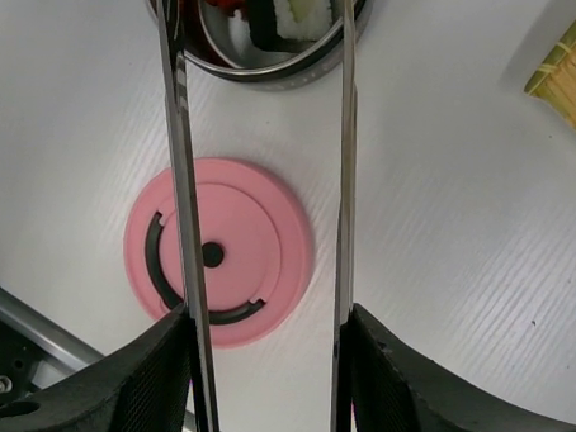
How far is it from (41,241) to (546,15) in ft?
1.159

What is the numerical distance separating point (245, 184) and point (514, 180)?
0.157 metres

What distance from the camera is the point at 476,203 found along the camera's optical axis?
11.55 inches

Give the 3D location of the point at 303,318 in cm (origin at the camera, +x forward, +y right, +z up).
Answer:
(32.0, 1.0, -6.7)

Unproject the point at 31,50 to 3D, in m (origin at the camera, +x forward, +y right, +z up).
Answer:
(0.343, -0.177, 0.114)

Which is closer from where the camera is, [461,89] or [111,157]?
[461,89]

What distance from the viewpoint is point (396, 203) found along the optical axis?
0.993 feet

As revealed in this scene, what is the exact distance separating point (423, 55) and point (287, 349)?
0.200m

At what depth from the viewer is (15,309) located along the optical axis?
1.191 feet

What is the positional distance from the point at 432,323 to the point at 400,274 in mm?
36

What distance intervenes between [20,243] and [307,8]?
260 millimetres

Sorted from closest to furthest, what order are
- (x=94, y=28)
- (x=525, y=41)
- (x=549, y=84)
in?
(x=549, y=84) < (x=525, y=41) < (x=94, y=28)

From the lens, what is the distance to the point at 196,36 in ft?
0.989

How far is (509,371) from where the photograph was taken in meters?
0.297

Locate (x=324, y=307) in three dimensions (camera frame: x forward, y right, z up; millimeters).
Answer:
(317, 23, -59)

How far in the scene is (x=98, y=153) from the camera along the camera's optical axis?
340 millimetres

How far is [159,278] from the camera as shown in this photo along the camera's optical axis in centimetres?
32.1

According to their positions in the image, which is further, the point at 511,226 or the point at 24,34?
the point at 24,34

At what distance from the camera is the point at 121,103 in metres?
0.333

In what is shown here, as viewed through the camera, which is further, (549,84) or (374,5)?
(374,5)

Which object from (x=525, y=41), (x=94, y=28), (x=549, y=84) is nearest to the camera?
(x=549, y=84)

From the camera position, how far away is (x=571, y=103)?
256mm
